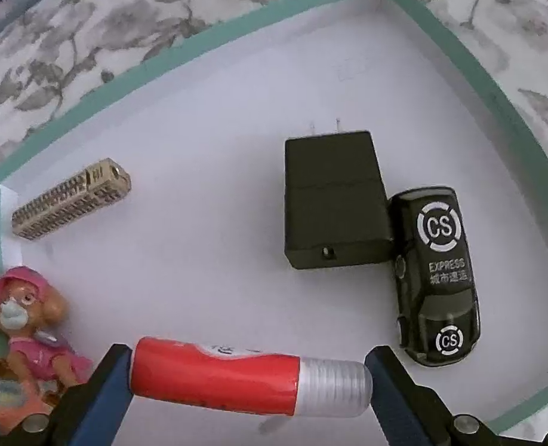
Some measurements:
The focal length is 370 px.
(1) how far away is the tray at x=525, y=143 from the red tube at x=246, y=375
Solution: approximately 15.3 cm
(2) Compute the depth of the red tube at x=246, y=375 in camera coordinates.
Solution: approximately 10.2 cm
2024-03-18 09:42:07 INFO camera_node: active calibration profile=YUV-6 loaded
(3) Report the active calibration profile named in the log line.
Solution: YUV-6
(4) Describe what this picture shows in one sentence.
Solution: A gripper holds a red cylinder with a pale end above a white tray with a green rim, which contains a black box, a black toy car, a patterned beige block and a pink toy dog.
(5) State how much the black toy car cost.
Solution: Can't tell from the photo.
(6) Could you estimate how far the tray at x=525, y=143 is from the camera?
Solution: approximately 13.8 cm
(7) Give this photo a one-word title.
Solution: Toys
